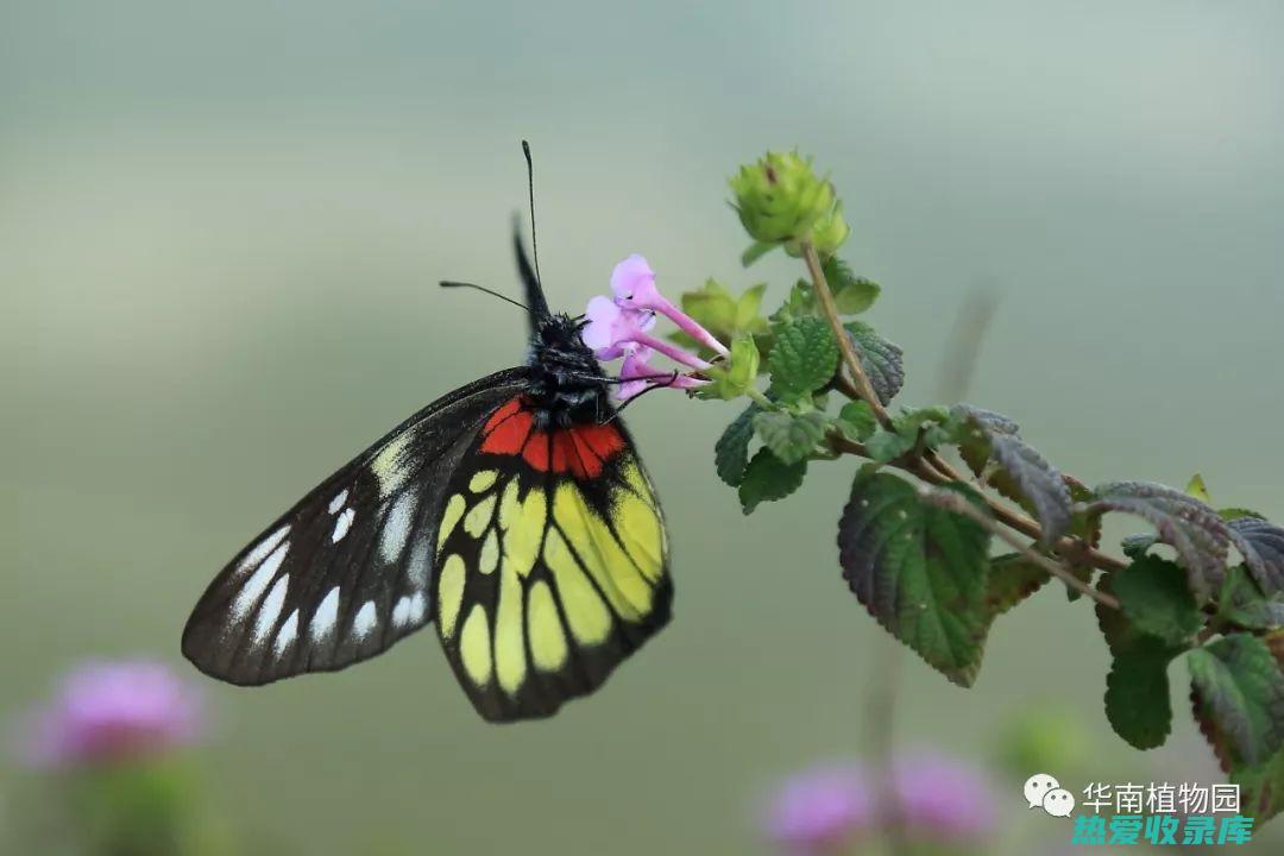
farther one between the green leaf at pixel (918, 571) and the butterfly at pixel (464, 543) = butterfly
